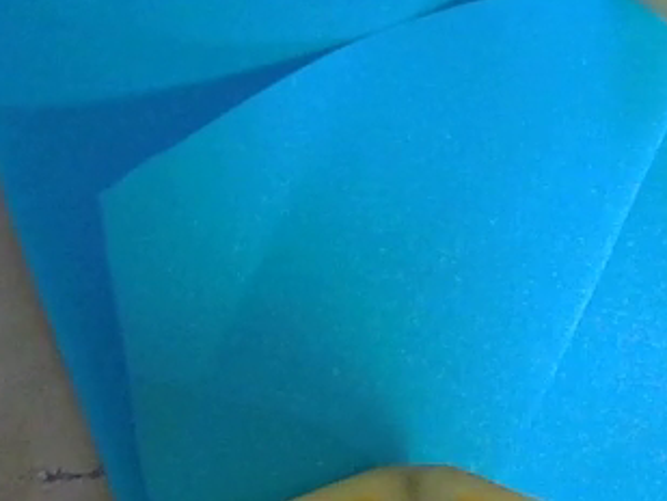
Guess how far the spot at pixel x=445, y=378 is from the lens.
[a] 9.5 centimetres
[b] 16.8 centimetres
a
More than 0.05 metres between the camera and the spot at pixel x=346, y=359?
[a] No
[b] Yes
b
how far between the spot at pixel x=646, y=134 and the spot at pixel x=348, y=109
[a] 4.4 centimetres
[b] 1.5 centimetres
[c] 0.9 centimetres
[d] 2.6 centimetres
a
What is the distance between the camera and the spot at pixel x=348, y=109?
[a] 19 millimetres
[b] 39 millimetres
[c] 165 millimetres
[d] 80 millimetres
d
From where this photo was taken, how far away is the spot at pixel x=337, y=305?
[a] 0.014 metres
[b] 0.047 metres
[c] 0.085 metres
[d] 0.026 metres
c
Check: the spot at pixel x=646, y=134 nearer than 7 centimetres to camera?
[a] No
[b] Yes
a
